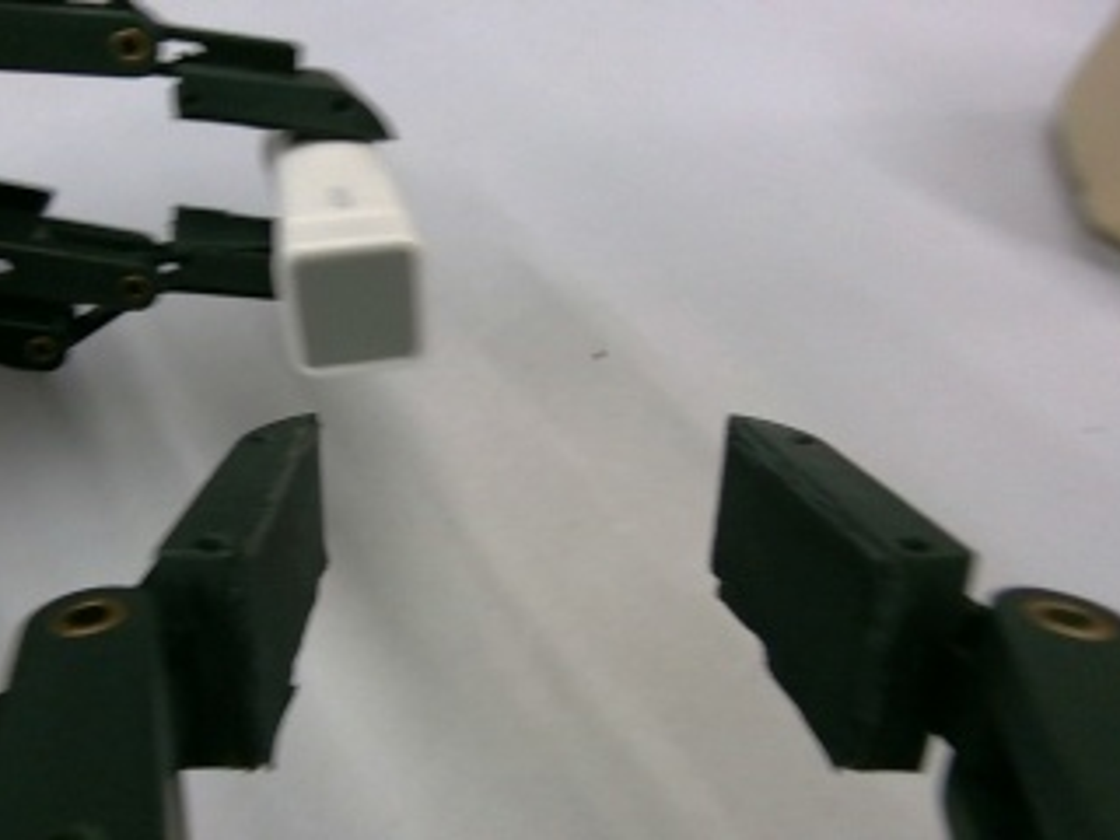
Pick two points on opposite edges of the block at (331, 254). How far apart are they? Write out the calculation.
Physical size ≈ 2.1 cm
Edge pixels: (277, 256), (417, 251)
Apparent size = √((417 - 277)² + (256 - 251)²) = 140 px
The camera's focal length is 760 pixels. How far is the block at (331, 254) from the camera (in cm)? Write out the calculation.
Distance = focal length · physical size / apparent size = 760 · 2.1 / 140 = 11.4 cm
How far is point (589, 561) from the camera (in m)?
0.184
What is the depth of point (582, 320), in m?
0.226
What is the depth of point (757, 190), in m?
0.250
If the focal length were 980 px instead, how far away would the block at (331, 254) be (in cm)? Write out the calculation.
Distance = focal length · physical size / apparent size = 980 · 2.1 / 140 = 14.7 cm
